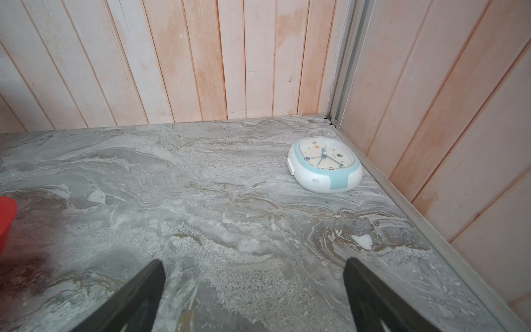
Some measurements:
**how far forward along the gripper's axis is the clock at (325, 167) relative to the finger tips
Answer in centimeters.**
Approx. 16.0 centimeters.

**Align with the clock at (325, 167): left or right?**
Hmm, right.

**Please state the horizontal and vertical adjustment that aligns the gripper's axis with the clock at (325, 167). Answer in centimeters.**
It's 10.1 centimeters to the right and 3.2 centimeters down in the gripper's frame.

